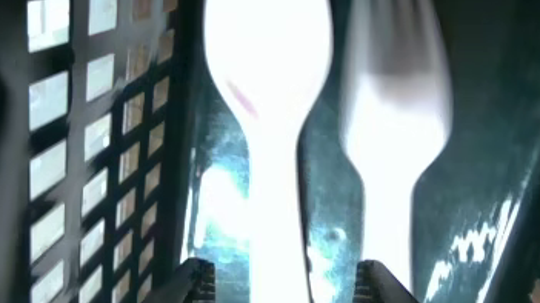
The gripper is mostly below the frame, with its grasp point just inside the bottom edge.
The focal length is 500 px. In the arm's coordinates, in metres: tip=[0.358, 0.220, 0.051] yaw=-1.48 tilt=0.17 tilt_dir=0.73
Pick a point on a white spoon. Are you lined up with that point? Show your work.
White spoon: pixel (266, 6)
Going straight down, the gripper lands at: (298, 192)
Gap right in the picture ≈ -0.007 m
Gap up in the picture ≈ 0.051 m
Picture right, in the arm's axes = (cos(yaw), sin(yaw)) = (cos(-1.48), sin(-1.48)) = (0.091, -0.996)
Picture up, in the arm's axes = (-sin(yaw), cos(yaw)) = (0.996, 0.091)
Move = gap right × picture right + gap up × picture up = -0.007 × (0.091, -0.996) + 0.051 × (0.996, 0.091) = (0.050, 0.012) m
Goal = tip + move = (0.358, 0.220) + (0.050, 0.012) = (0.408, 0.232) m
Length of the move = √(0.050² + 0.012²) = 0.051 m
Lined up (within 0.02 m)? 0.051 ≥ 0.02, so no
